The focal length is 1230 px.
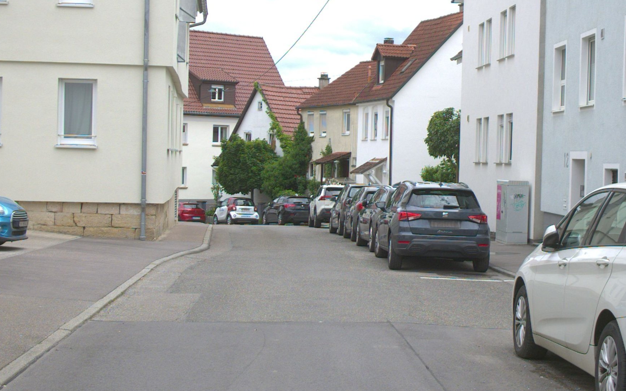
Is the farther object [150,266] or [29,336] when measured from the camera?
[150,266]

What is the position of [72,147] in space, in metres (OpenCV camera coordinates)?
(-5.18, -1.03, 26.50)

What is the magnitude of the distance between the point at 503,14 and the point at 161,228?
41.7ft

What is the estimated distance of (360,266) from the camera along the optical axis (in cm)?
2125

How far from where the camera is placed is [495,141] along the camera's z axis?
3532 centimetres

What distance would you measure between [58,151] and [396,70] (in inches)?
1383

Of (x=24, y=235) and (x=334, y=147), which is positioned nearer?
(x=24, y=235)

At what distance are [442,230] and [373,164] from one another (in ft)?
136

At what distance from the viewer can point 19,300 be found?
1389 cm

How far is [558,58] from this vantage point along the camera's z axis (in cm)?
2767

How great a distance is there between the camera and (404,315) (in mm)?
13668

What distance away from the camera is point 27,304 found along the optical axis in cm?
1356

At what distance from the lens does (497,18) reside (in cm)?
3536

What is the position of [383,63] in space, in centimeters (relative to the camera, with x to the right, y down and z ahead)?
(391, -736, 6889)

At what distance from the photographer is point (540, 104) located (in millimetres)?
29587

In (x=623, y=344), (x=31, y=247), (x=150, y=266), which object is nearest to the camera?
(x=623, y=344)

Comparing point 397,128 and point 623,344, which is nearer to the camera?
point 623,344

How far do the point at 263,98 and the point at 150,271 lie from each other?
5625cm

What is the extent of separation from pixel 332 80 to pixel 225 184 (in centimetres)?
933

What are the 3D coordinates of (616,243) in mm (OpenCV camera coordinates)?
(2167, 336, 8804)

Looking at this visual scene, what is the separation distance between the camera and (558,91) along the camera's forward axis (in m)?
27.6

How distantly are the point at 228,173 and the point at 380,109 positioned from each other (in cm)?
1461

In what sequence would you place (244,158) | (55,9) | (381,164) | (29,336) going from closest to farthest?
(29,336) < (55,9) < (381,164) < (244,158)
